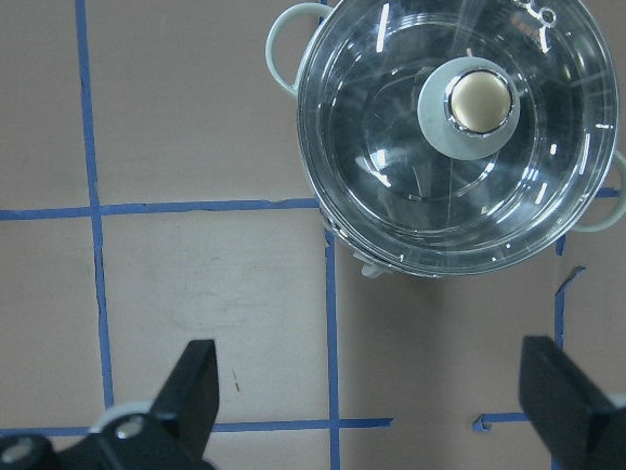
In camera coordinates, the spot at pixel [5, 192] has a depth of 0.53m.
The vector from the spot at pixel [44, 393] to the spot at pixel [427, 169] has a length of 0.46m.
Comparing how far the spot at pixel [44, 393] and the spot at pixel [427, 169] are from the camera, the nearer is the spot at pixel [427, 169].
